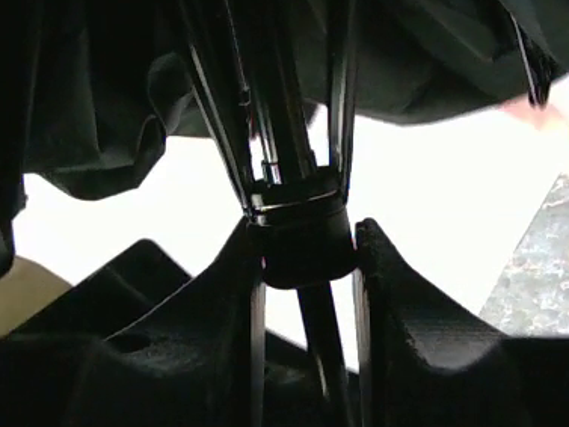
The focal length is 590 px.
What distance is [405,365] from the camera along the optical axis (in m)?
0.067

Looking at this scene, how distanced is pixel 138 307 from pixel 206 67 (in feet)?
0.302

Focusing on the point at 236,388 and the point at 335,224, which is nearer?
the point at 236,388

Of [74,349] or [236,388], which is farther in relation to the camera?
[236,388]

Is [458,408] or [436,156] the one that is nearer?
[458,408]

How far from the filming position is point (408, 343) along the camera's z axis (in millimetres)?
74

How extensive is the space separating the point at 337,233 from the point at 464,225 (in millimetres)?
593

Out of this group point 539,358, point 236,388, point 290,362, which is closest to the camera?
point 539,358

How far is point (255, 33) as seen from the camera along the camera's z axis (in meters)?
0.113

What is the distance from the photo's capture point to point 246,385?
100 millimetres

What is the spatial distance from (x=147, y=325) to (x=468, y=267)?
2.094ft

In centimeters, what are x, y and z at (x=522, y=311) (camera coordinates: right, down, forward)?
(23.4, 9.6, 57.4)

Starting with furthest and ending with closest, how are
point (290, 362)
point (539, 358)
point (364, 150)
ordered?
1. point (364, 150)
2. point (290, 362)
3. point (539, 358)

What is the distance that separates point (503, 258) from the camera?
2.072 ft

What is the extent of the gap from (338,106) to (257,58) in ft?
0.064

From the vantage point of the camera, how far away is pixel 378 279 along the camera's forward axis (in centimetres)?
10.2

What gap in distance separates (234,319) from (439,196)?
608mm

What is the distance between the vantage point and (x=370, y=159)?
642mm

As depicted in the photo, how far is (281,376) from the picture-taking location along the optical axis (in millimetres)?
159

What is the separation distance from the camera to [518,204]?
64.4cm

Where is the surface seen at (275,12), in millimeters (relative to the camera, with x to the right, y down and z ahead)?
(-2, -39, 111)

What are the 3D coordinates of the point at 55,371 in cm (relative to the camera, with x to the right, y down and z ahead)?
(-1.4, 1.0, 3.8)
